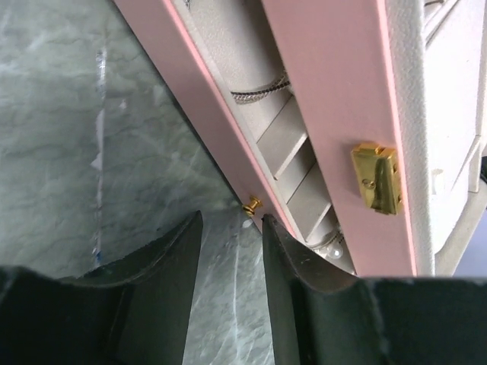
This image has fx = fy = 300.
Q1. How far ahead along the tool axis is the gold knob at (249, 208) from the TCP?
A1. 0.007m

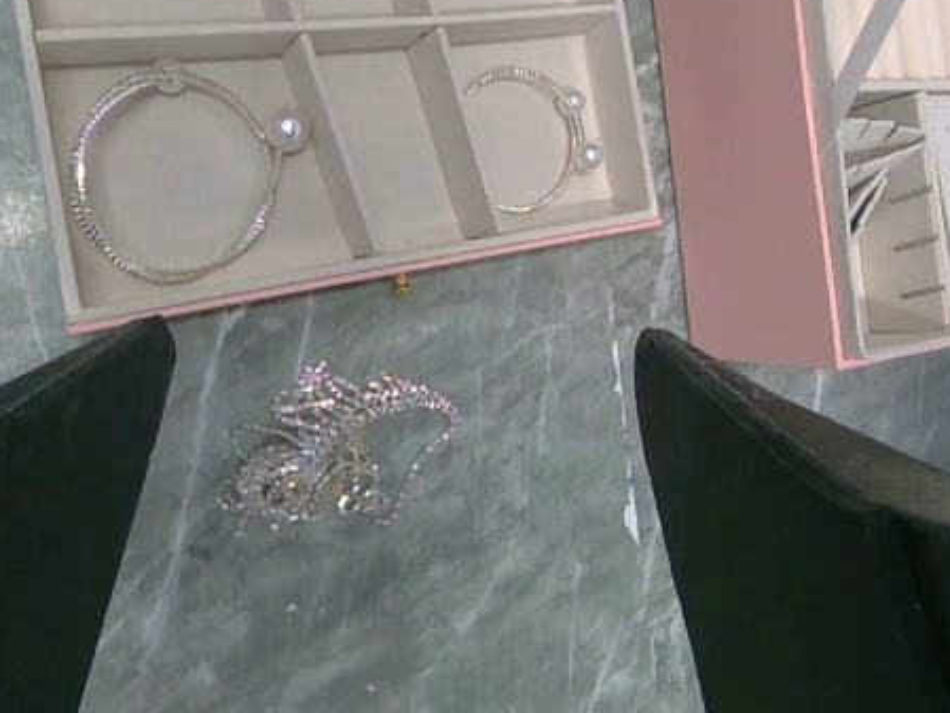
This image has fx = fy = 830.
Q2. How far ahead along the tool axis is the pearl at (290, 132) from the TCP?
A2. 0.127m

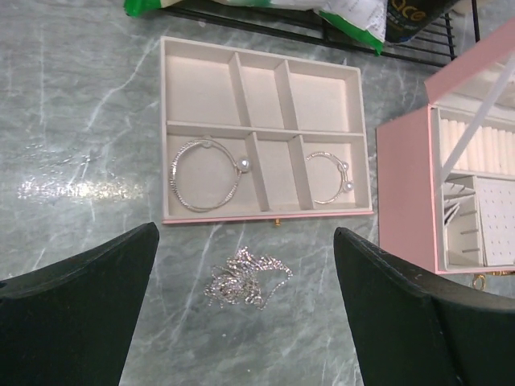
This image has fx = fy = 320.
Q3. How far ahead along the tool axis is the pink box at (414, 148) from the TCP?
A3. 0.173m

